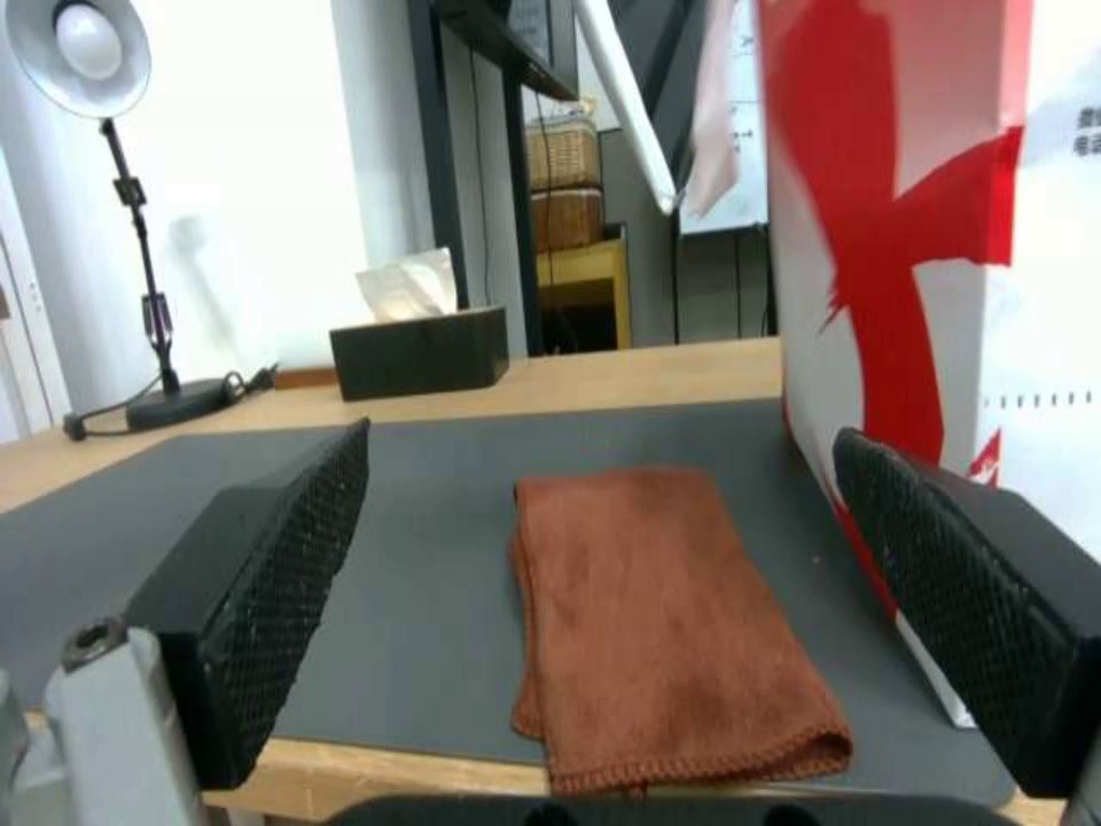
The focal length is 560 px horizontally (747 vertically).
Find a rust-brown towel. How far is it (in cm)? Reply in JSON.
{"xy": [666, 669], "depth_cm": 20.5}
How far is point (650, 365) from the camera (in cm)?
75.2
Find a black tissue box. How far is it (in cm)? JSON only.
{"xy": [434, 353], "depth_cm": 76.4}
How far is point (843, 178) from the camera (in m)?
0.253
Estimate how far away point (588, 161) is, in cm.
234.2
